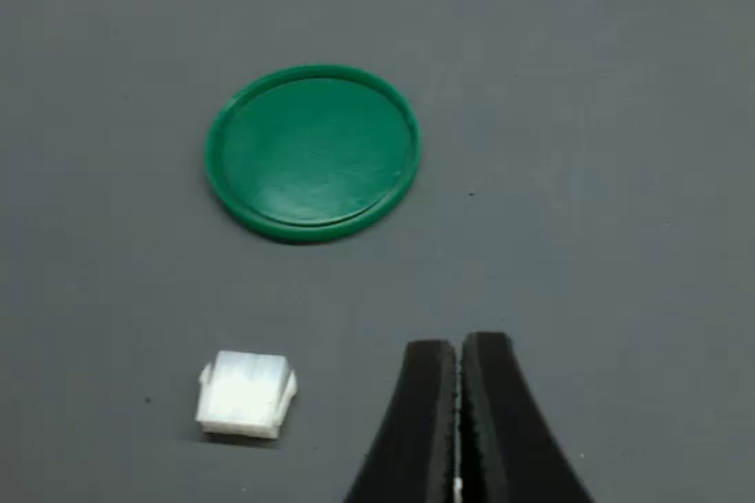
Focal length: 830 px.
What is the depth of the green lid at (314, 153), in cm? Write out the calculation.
Physical span ≈ 8.5 cm
Opposite edges: (204, 153), (419, 153)
Span in the image = 419 − 204 = 215 px
Distance = focal length × physical span / span in the image = 830 × 8.5 / 215 = 32.8 cm
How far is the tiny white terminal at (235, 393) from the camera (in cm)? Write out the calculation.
Physical span ≈ 2.9 cm
Opposite edges: (200, 390), (291, 399)
Span in the image = √((291 − 200)² + (399 − 390)²) = 91 px
Distance = focal length × physical span / span in the image = 830 × 2.9 / 91 = 26.5 cm
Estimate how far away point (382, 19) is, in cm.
38.9
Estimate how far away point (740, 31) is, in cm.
37.5
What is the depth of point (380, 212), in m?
0.318
